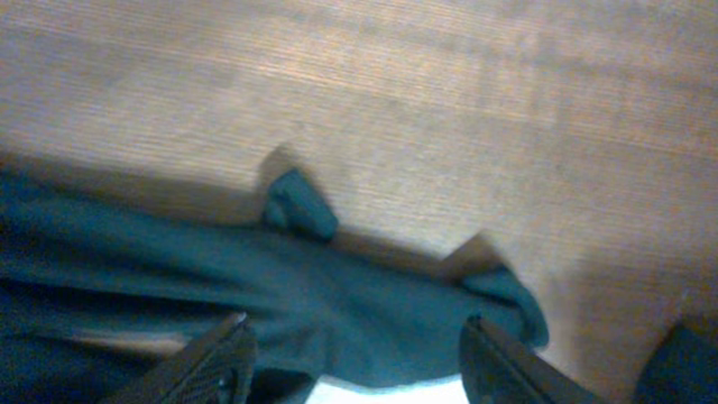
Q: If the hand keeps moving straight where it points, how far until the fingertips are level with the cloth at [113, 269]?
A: 9.7 centimetres more.
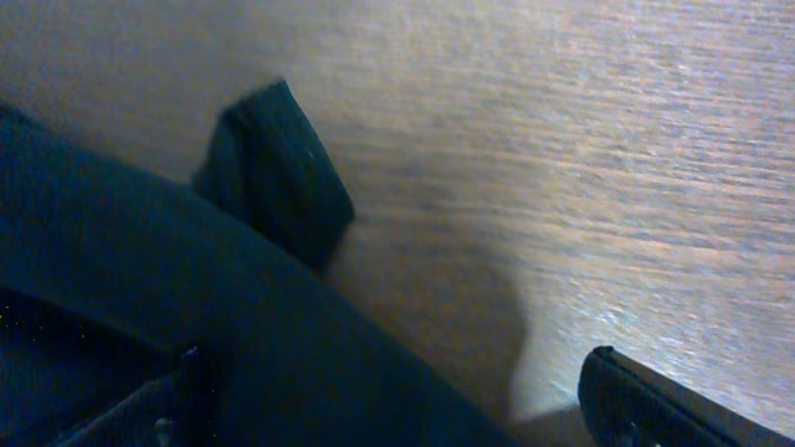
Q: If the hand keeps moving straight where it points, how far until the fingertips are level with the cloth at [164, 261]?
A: 2.5 centimetres more.
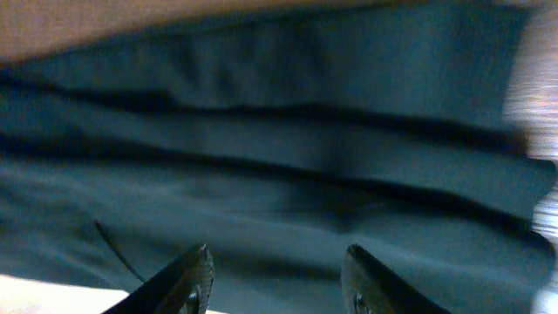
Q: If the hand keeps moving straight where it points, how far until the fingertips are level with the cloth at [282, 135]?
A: 3.7 centimetres more.
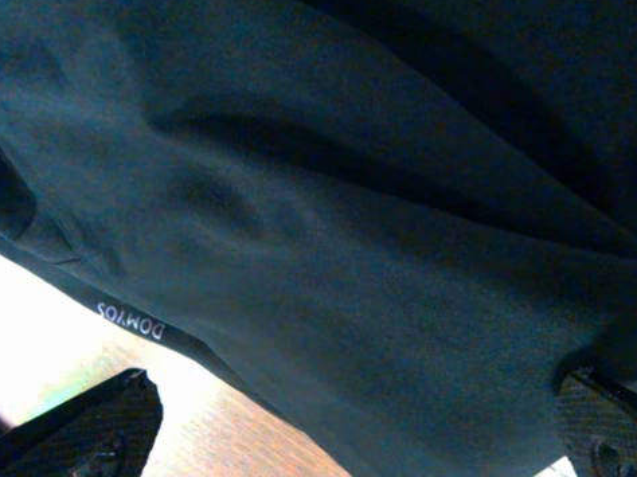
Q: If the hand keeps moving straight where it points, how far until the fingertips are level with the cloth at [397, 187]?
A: 3.0 centimetres more.
